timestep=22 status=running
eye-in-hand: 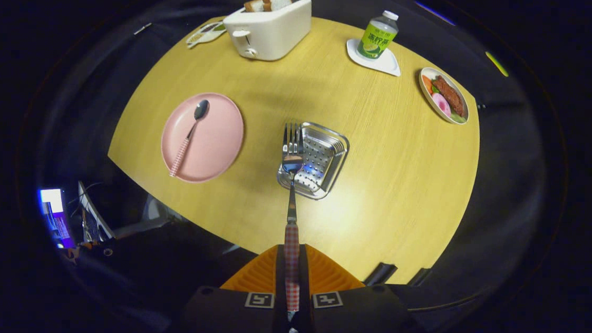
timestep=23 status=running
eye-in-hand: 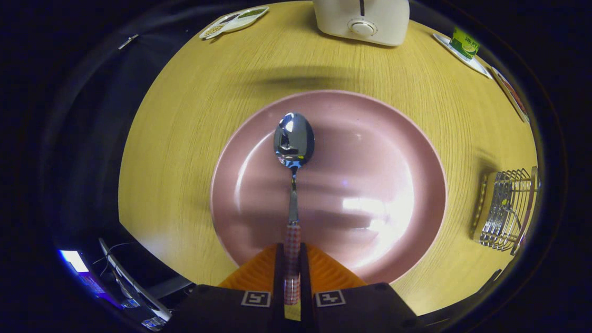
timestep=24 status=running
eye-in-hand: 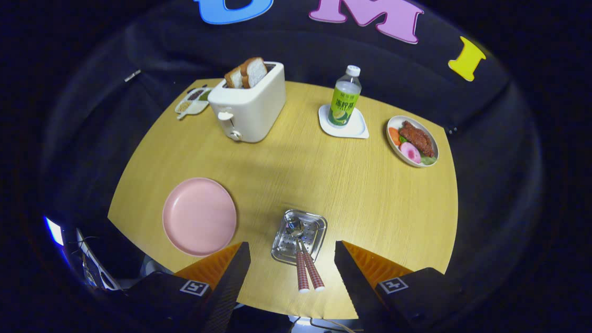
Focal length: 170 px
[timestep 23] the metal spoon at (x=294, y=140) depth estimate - 14.6 cm
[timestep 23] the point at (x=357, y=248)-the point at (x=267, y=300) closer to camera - the point at (x=267, y=300)
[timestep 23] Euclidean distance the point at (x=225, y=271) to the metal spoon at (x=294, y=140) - 19.2 cm
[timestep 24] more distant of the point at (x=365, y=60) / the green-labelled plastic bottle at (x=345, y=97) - the point at (x=365, y=60)
